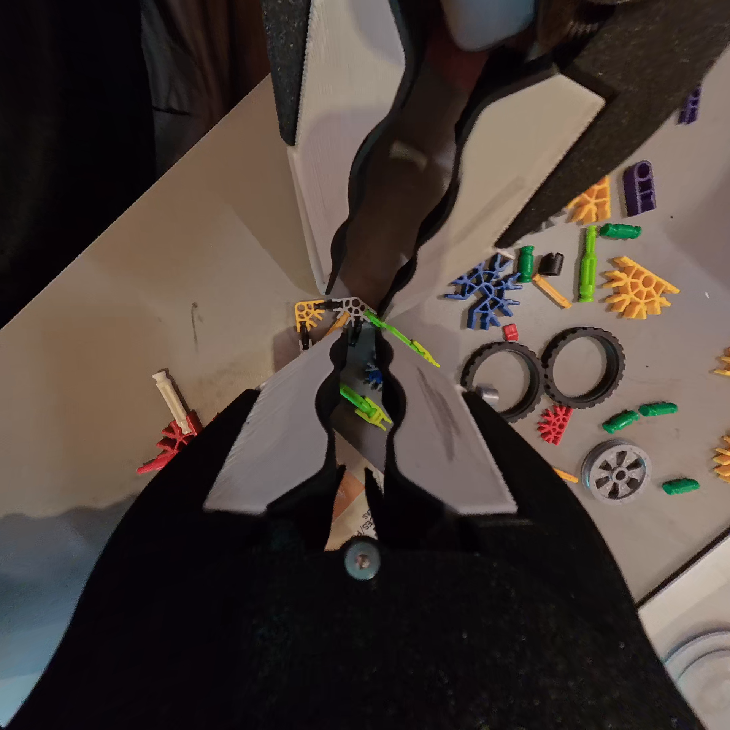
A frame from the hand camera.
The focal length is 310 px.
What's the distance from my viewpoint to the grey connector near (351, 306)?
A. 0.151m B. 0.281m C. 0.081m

A. 0.151m

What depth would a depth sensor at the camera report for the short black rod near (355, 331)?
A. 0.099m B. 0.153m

B. 0.153m

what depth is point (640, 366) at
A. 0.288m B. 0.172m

B. 0.172m

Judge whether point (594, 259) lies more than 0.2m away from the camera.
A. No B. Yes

A. No

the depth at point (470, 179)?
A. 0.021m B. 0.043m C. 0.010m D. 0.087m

D. 0.087m

